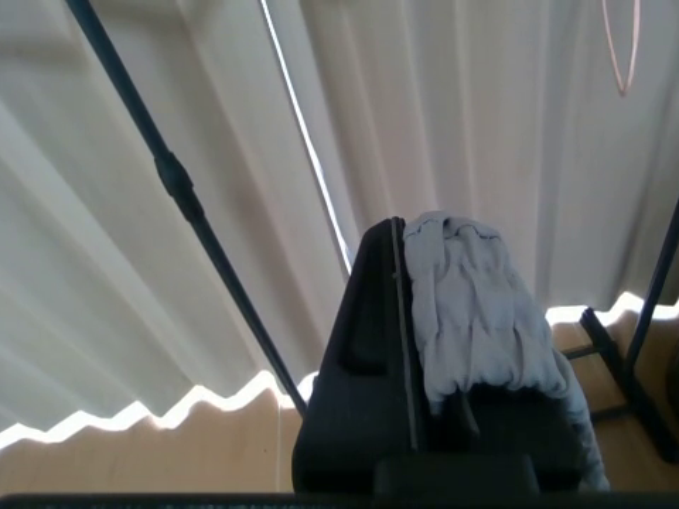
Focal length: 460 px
Give the depth of the spot at (x=314, y=119) relative to the camera.
(A) 6.9 inches (B) 14.0 inches (C) 3.4 inches (D) 28.2 inches
(D) 28.2 inches
How far into the scene is the spot at (x=290, y=429), counting from the camera?
(A) 16.9 inches (B) 10.1 inches (C) 28.4 inches (D) 47.8 inches
(D) 47.8 inches
Of the spot at (x=633, y=357) and the spot at (x=276, y=102), which one is farther from the camera?
(A) the spot at (x=633, y=357) (B) the spot at (x=276, y=102)
(A) the spot at (x=633, y=357)
Estimate depth: the spot at (x=9, y=293).
(A) 22.3 inches (B) 38.2 inches (C) 65.3 inches (D) 111.6 inches
(B) 38.2 inches
